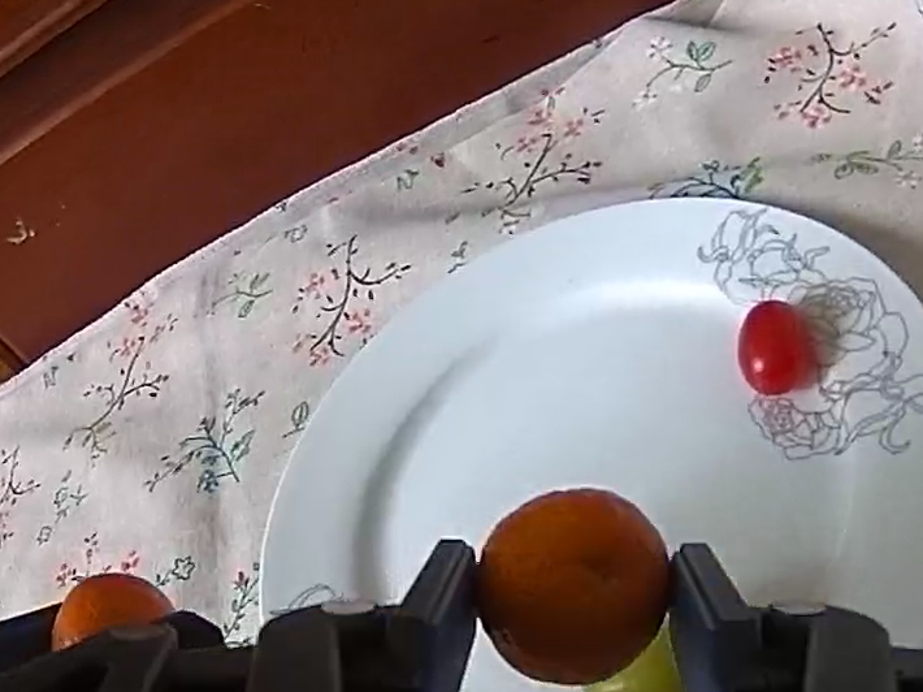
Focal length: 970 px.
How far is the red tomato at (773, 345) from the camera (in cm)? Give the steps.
Physical size ≈ 2.5 cm
Opposite edges: (763, 301), (785, 392)
Size in the image = sqrt((785 - 763)^2 + (392 - 301)^2) = 94 px
Distance = focal length * physical size / size in the image = 970 * 2.5 / 94 = 25.8 cm
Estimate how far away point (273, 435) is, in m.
0.34
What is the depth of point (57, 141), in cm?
36.7
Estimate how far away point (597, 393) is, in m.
0.29
